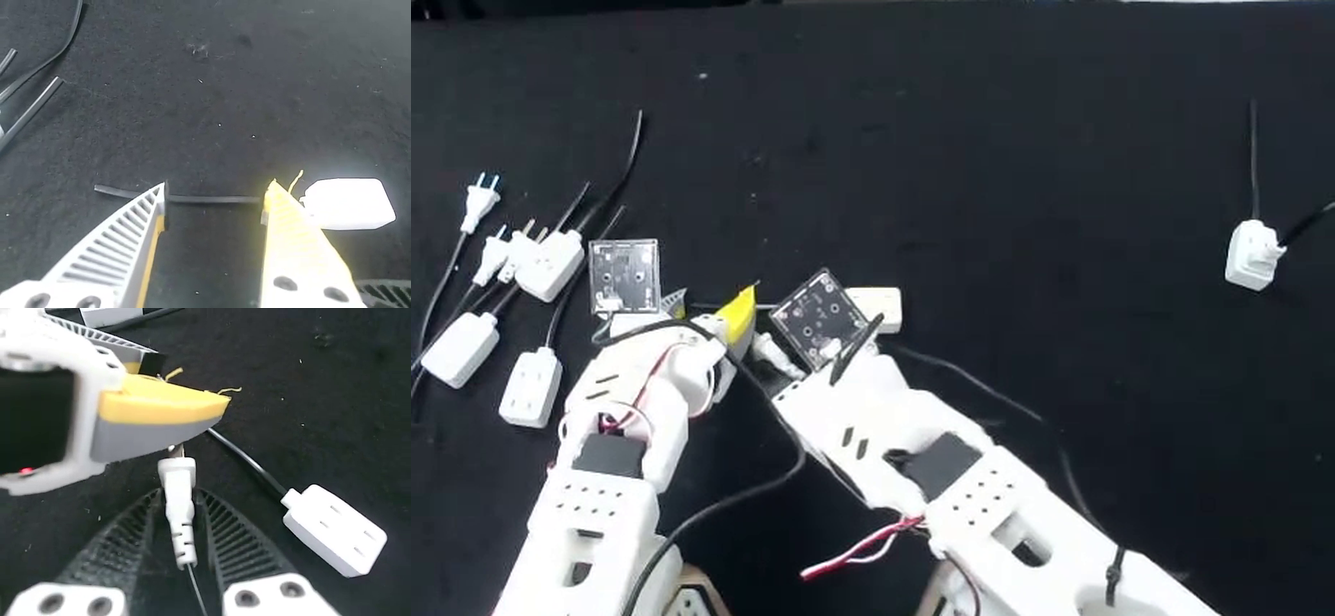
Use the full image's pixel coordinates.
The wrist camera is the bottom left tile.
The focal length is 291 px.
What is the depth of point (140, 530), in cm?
10.1
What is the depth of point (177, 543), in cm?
11.2
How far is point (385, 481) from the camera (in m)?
0.19
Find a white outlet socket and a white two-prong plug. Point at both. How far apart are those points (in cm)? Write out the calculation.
White outlet socket: pixel (334, 528), depth ~ 15.8 cm
White two-prong plug: pixel (178, 500), depth ~ 11.5 cm
Gap in the image plane ~ 8.4 cm
Depth gap = 15.8 - 11.5 = 4.3 cm
Straight-line distance = sqrt(gap in the image plane**2 + depth gap**2) = sqrt(8.4**2 + 4.3**2) = 9.4 cm
